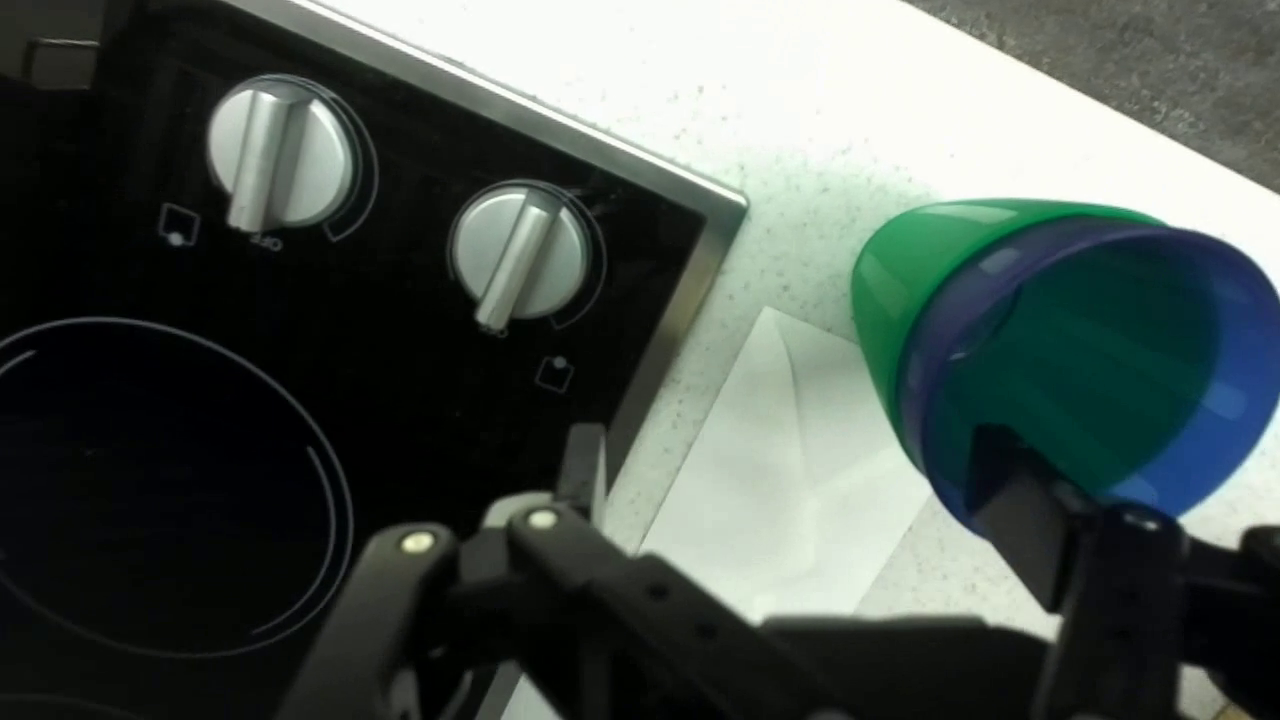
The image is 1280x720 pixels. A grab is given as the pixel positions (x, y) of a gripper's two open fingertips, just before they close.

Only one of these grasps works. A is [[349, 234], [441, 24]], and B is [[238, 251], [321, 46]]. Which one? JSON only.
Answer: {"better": "B", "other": "slips"}

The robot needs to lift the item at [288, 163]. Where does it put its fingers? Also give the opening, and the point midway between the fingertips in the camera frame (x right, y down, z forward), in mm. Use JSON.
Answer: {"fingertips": [[147, 63], [401, 237]], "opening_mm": 81, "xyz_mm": [-107, -61, 216]}

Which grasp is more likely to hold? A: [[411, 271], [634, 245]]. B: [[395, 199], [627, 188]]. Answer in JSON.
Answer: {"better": "A", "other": "slips"}

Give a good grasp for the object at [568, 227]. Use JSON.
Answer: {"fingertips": [[427, 202], [611, 298]]}

